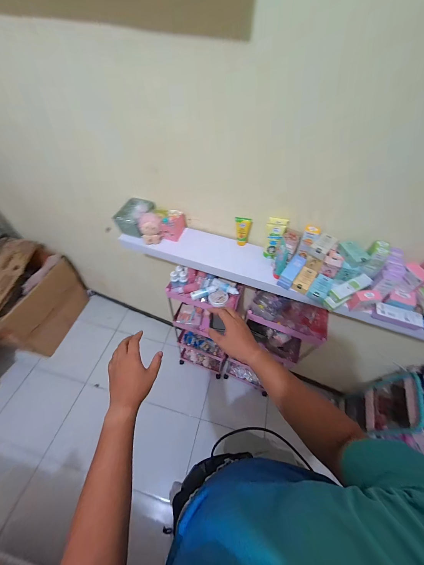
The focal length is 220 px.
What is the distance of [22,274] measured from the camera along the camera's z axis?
1.34 m

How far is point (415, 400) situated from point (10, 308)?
1998 mm

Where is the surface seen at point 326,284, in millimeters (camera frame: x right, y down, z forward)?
(345, 5, 668)

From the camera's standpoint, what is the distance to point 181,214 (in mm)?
839

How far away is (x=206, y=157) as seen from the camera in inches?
39.07

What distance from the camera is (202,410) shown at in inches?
56.08

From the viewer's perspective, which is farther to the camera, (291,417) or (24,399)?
(24,399)

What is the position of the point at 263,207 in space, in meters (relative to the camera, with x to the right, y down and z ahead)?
(0.231, -0.337, 1.001)

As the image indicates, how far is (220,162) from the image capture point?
0.99 meters

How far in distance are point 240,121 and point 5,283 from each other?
1.51 m

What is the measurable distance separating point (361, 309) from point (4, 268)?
181.0 centimetres

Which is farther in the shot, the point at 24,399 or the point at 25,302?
the point at 24,399

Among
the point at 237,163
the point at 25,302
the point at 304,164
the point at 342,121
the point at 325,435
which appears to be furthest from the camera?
the point at 25,302

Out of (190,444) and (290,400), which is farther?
(190,444)

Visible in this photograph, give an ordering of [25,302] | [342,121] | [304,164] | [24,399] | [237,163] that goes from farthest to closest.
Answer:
[24,399]
[25,302]
[237,163]
[304,164]
[342,121]

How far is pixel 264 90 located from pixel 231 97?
0.413 ft

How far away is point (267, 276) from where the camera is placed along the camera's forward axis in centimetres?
73.5

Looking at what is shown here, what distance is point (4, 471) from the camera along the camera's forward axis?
125.1cm

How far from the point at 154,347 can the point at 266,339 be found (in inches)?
35.02

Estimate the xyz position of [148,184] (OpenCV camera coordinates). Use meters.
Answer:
(-0.301, -0.466, 1.050)

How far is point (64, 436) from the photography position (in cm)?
127.2

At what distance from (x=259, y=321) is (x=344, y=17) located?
34.47 inches

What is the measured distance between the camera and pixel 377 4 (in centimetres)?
50.7
